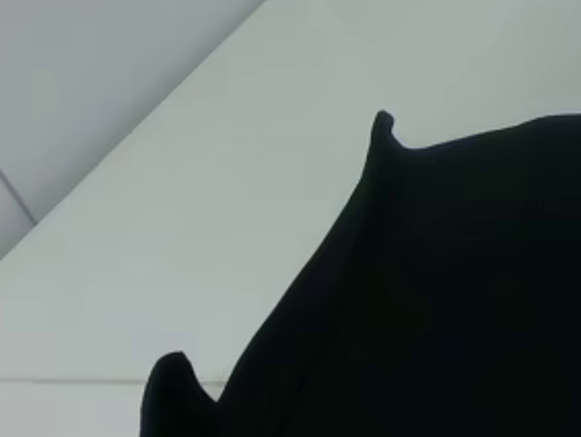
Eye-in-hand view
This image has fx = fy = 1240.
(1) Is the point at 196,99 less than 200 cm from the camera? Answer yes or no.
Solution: Yes.
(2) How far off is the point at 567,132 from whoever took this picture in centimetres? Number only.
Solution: 64.3
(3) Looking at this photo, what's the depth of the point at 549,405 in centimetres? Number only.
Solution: 47.5
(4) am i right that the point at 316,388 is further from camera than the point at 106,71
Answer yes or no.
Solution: No.
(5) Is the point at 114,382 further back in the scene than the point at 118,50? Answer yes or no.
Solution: No.
